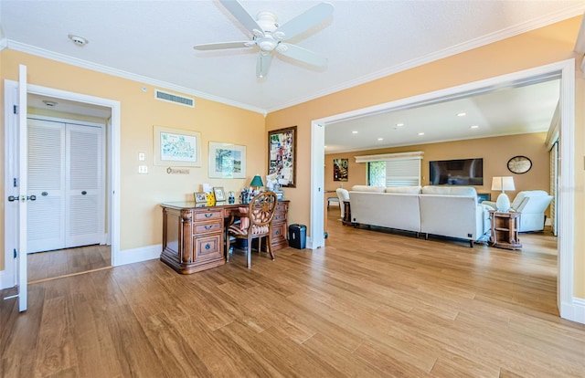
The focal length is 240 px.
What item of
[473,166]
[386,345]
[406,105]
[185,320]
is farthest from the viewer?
[473,166]

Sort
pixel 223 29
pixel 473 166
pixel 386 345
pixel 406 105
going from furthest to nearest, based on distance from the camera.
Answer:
pixel 473 166
pixel 406 105
pixel 223 29
pixel 386 345

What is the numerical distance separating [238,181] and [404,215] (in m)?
3.39

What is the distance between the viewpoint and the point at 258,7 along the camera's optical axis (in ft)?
6.53

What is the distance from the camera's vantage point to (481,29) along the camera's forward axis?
89.0 inches

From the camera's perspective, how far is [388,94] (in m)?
3.11

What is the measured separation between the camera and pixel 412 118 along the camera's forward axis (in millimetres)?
5285

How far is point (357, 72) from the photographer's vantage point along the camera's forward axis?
10.4 feet

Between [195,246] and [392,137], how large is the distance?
6.64 metres

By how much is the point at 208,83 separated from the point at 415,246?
4258 mm

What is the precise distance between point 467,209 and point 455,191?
14.3 inches

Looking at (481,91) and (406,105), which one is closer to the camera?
(481,91)

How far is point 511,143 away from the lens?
6723 millimetres

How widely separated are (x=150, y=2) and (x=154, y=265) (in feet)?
9.48

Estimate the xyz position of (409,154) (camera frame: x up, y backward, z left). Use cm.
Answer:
(120, -844, -409)

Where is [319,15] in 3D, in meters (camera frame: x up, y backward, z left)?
(1.24, -1.73, -0.19)

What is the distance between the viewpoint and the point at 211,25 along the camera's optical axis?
2242mm

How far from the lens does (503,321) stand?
1.91 metres

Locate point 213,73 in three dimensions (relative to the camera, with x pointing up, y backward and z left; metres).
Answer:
(1.54, -3.21, 1.06)

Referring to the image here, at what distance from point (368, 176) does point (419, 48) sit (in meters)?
7.37

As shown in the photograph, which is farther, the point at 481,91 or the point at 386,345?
the point at 481,91

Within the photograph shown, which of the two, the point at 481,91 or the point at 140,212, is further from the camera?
the point at 140,212

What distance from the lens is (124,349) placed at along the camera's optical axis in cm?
158
